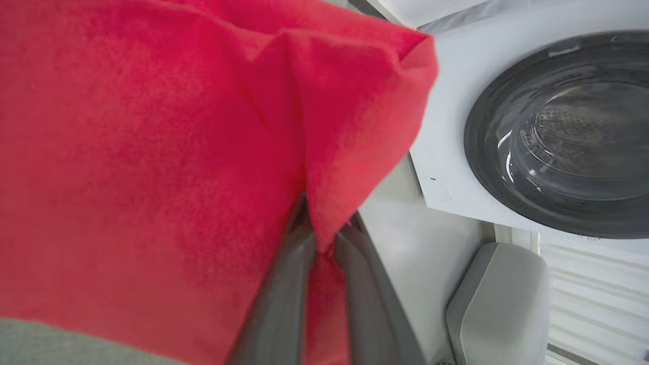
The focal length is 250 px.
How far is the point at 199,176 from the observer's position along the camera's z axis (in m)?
0.125

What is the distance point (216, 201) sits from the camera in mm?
127

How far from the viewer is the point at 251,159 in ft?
0.423

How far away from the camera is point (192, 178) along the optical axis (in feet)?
0.409
